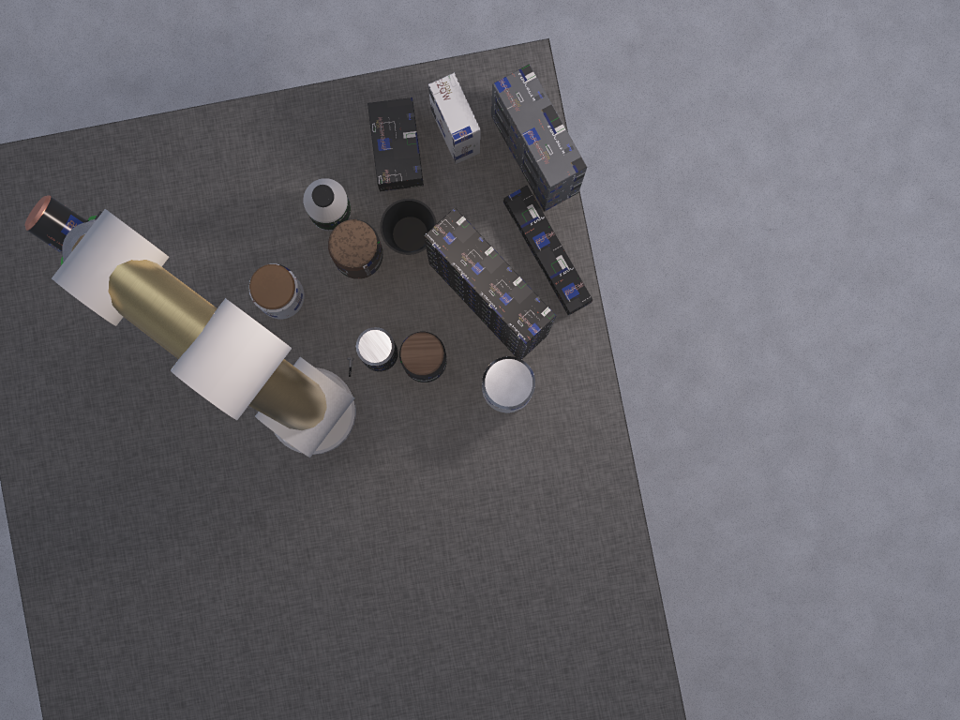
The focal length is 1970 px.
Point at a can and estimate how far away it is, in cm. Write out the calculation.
Location: (508, 384)
Edges: (508, 356), (508, 412)
Apparent size = 412 − 356 = 56 px
True size ≈ 7.6 cm
Distance = focal length × true size ÷ apparent size = 1970 × 7.6 ÷ 56 = 267.4 cm
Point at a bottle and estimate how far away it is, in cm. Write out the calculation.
Location: (326, 203)
Edges: (309, 215), (344, 191)
Apparent size = √((344 − 309)² + (215 − 191)²) = 42 px
True size ≈ 5.9 cm
Distance = focal length × true size ÷ apparent size = 1970 × 5.9 ÷ 42 = 276.7 cm
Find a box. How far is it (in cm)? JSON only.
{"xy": [537, 138], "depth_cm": 262.7}
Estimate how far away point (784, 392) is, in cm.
358.0
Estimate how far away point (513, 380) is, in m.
2.719
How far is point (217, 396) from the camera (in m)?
2.173
